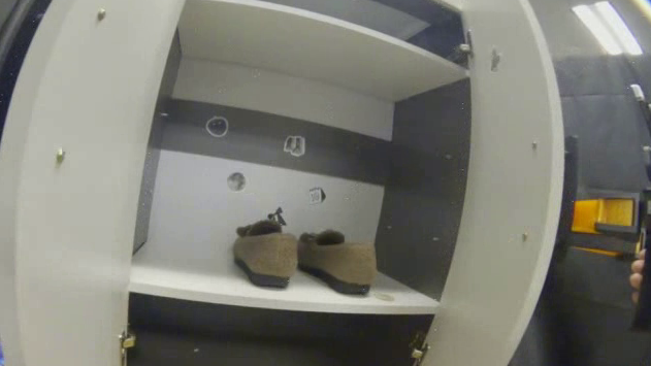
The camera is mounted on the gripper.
nearest to cam (the point at (19, 92)|the point at (292, 131)) = The point at (19, 92)
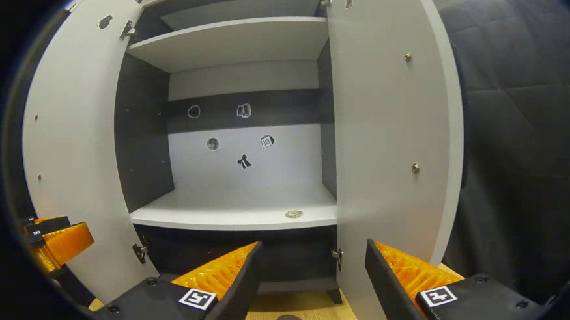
nearest to cam (the point at (185, 224)|the point at (357, 153)) = The point at (357, 153)
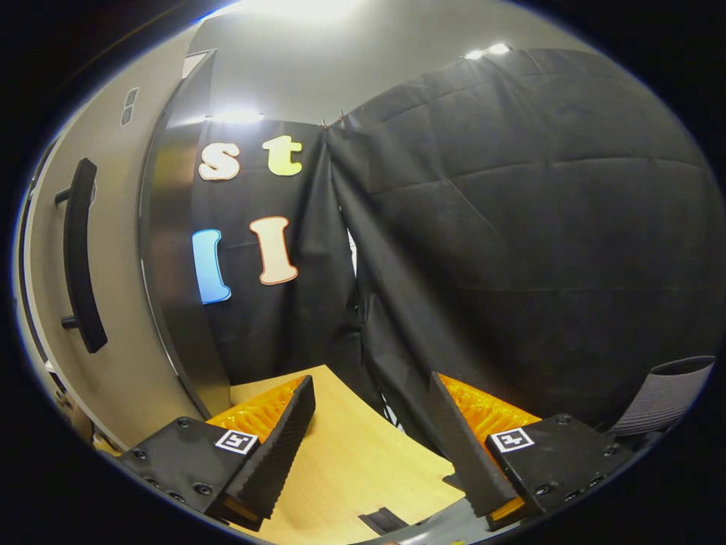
nearest to cam (the point at (274, 380)|the point at (461, 244)) = The point at (461, 244)
